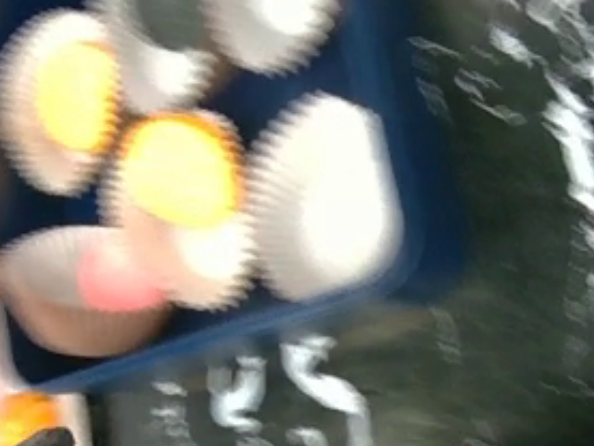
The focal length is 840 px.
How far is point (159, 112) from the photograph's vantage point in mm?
359

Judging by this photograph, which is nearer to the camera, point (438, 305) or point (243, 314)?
point (438, 305)

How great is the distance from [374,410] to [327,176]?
0.299ft

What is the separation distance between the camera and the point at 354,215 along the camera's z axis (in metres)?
0.325

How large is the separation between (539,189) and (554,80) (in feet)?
0.124

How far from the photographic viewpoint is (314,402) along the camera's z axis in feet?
1.078

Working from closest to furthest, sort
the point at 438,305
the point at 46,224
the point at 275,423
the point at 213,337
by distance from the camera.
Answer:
1. the point at 213,337
2. the point at 438,305
3. the point at 275,423
4. the point at 46,224

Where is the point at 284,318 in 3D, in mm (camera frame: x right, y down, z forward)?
(-4, 32, 277)

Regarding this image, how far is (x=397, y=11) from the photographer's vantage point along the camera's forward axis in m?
0.316

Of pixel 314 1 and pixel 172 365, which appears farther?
pixel 314 1

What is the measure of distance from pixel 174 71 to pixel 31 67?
2.96 inches

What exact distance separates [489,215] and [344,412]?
92 millimetres

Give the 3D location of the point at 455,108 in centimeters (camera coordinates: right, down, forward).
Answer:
(5.8, -4.1, 31.9)

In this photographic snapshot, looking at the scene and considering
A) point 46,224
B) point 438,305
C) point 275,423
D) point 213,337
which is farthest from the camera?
point 46,224

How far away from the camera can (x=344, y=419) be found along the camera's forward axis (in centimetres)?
32.1

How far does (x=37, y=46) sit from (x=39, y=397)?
0.539ft

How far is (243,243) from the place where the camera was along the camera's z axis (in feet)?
1.090

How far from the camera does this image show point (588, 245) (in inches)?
11.32

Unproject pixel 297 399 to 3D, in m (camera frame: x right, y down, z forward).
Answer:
(0.000, 0.071, 0.332)

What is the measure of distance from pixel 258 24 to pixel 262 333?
5.04 inches

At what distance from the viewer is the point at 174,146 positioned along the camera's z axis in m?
0.344

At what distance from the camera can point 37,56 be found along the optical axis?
395 millimetres
